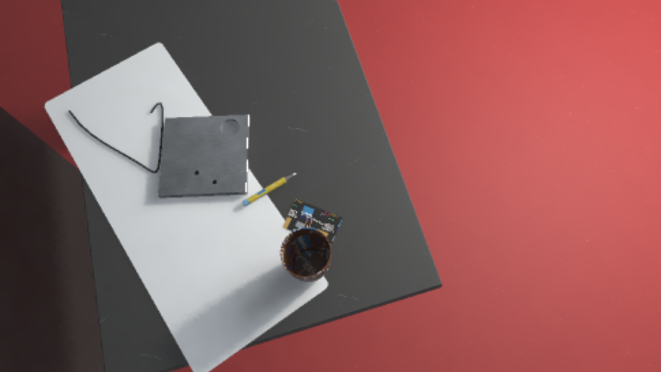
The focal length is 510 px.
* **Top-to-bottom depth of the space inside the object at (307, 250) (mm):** 90 millimetres
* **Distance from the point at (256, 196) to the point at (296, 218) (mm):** 76 millimetres
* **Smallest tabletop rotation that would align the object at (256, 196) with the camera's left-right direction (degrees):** 33 deg
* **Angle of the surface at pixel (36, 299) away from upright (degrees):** 0 deg
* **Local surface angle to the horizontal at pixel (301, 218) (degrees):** 0 deg
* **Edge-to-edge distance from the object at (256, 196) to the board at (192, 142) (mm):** 8 millimetres
